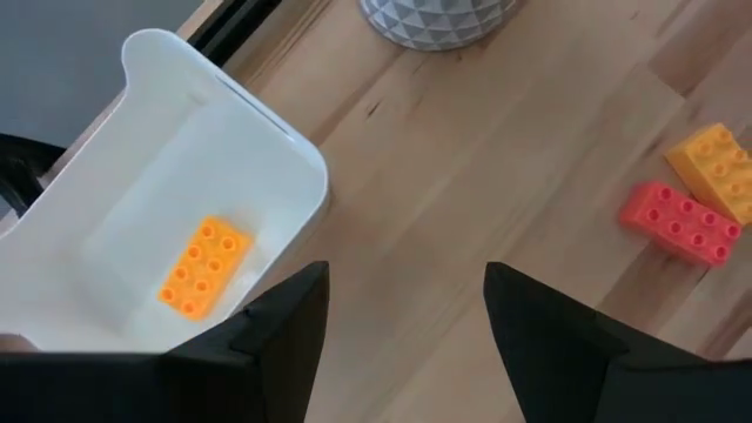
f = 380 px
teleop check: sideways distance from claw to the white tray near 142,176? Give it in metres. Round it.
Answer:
0.18 m to the left
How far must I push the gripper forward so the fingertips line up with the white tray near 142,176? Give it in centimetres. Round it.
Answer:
17 cm
